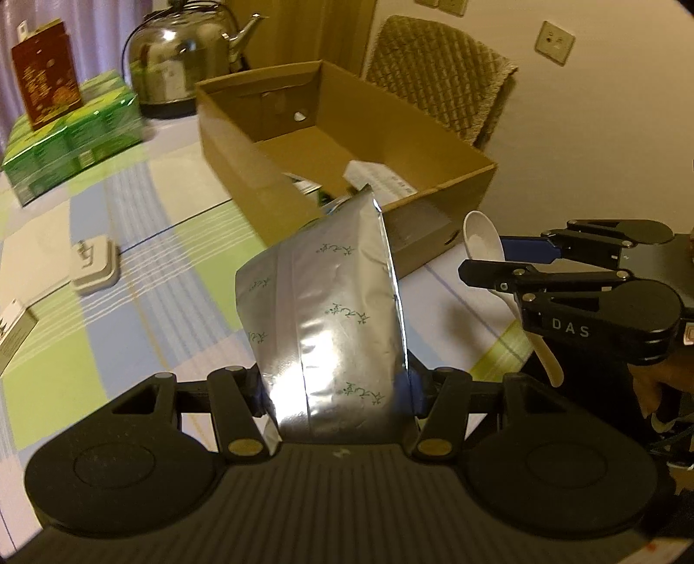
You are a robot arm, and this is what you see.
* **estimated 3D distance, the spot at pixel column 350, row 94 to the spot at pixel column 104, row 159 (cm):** 43
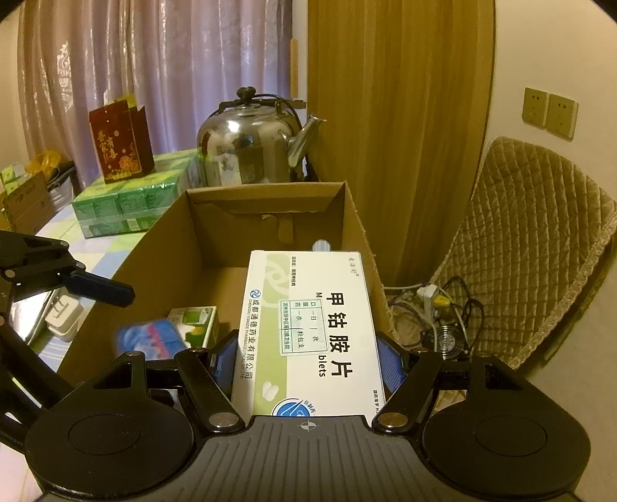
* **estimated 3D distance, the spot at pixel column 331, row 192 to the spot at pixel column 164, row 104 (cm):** 138
